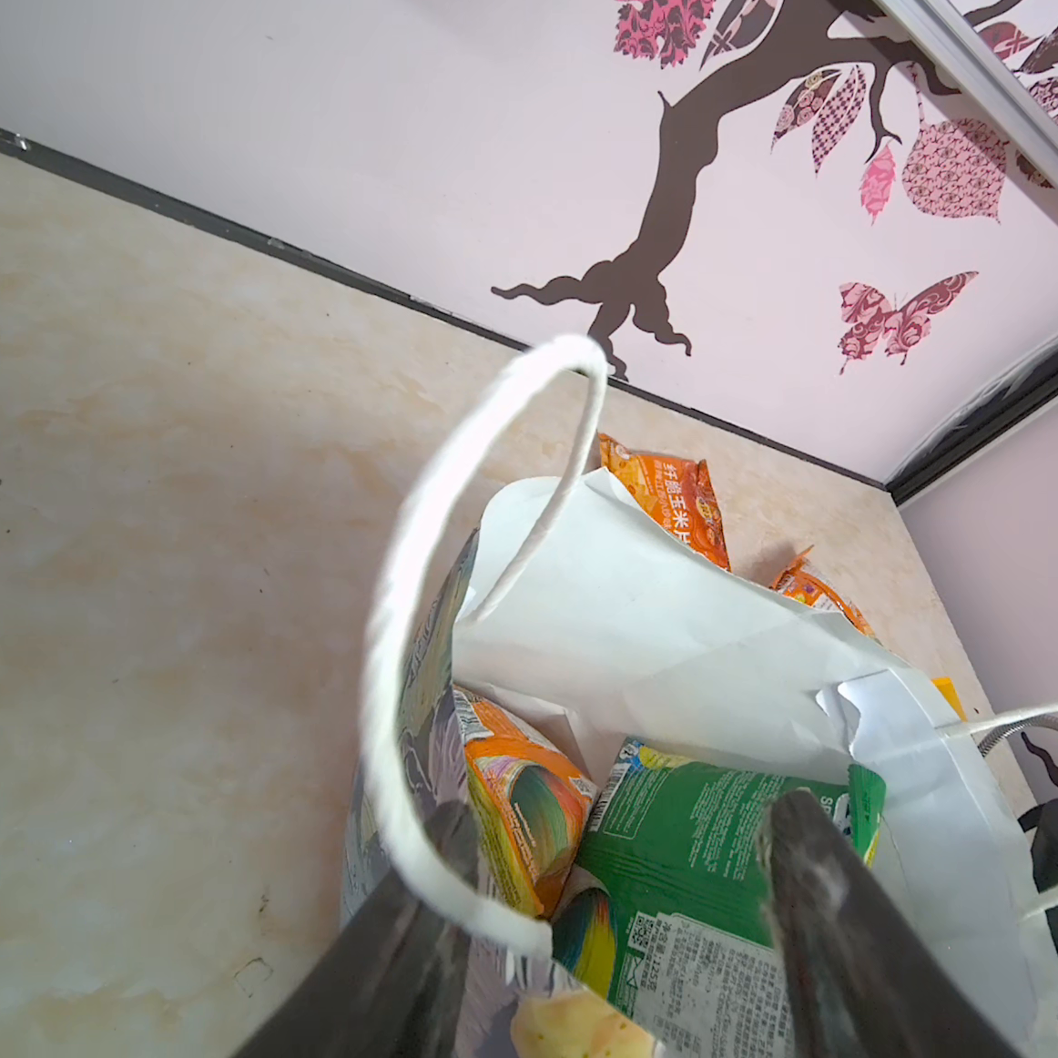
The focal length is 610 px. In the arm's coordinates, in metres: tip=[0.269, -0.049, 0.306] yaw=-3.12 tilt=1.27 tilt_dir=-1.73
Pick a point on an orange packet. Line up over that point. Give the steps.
Orange packet: at (523, 809)
Where the gripper would land: (283, 1023)
Offset right in the picture ≈ 0.058 m
Offset up in the picture ≈ 0.061 m
Picture right, in the arm's axes = (cos(yaw), sin(yaw)) = (cos(-3.12), sin(-3.12)) = (-1.000, -0.022)
Picture up, in the arm's axes = (-sin(yaw), cos(yaw)) = (0.022, -1.000)
Move = offset right × picture right + offset up × picture up = 0.058 × (-1.000, -0.022) + 0.061 × (0.022, -1.000) = (-0.057, -0.062) m
Target = tip + move = (0.269, -0.049) + (-0.057, -0.062) = (0.212, -0.111) m
Length of the move = √((-0.057)² + (-0.062)²) = 0.084 m
Lined up before the move (within 0.02 m)? 0.084 ≥ 0.02, so no
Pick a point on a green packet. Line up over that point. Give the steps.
Green packet: at (691, 819)
Where the gripper would land: (283, 1023)
Offset right in the picture ≈ 0.125 m
Offset up in the picture ≈ 0.058 m
Picture right, in the arm's axes = (cos(yaw), sin(yaw)) = (cos(-3.12), sin(-3.12)) = (-1.000, -0.022)
Picture up, in the arm's axes = (-sin(yaw), cos(yaw)) = (0.022, -1.000)
Move = offset right × picture right + offset up × picture up = 0.125 × (-1.000, -0.022) + 0.058 × (0.022, -1.000) = (-0.124, -0.061) m
Target = tip + move = (0.269, -0.049) + (-0.124, -0.061) = (0.145, -0.110) m
Length of the move = √((-0.124)² + (-0.061)²) = 0.138 m
Lined up before the move (within 0.02 m)? 0.138 ≥ 0.02, so no
